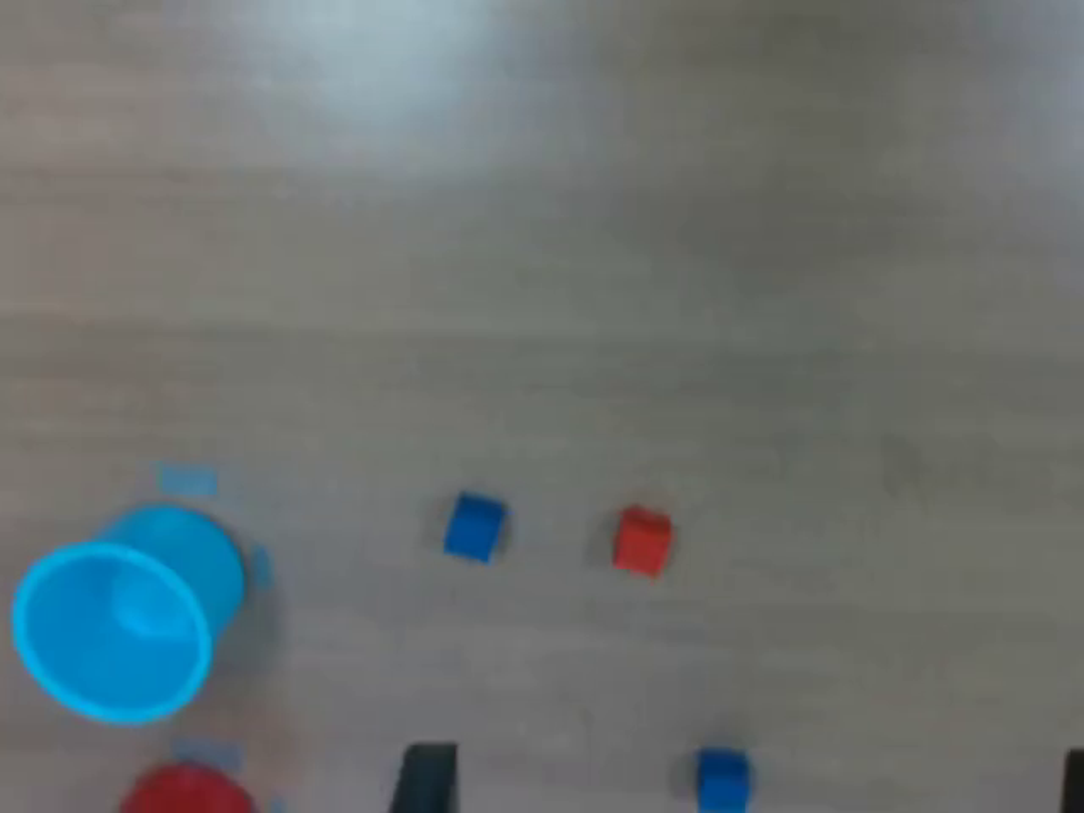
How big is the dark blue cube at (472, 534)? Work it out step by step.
True size ≈ 3.3 cm
Edges: (466, 556), (483, 497)
Apparent size = sqrt((483 - 466)^2 + (556 - 497)^2) = 61 px
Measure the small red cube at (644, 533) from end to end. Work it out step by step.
True size ≈ 3.2 cm
Edges: (635, 571), (650, 512)
Apparent size = sqrt((650 - 635)^2 + (571 - 512)^2) = 61 px
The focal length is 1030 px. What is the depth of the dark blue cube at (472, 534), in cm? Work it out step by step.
Distance = focal length * true size / apparent size = 1030 * 3.3 / 61 = 55.7 cm
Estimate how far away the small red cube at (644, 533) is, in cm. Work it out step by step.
Distance = focal length * true size / apparent size = 1030 * 3.2 / 61 = 54.0 cm
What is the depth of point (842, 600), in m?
0.56
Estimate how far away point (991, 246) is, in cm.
49.8
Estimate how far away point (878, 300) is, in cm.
50.9
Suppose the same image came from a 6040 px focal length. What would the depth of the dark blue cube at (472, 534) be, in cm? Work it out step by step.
Distance = focal length * true size / apparent size = 6040 * 3.3 / 61 = 326.8 cm
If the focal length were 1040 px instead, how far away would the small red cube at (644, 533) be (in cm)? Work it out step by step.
Distance = focal length * true size / apparent size = 1040 * 3.2 / 61 = 54.6 cm
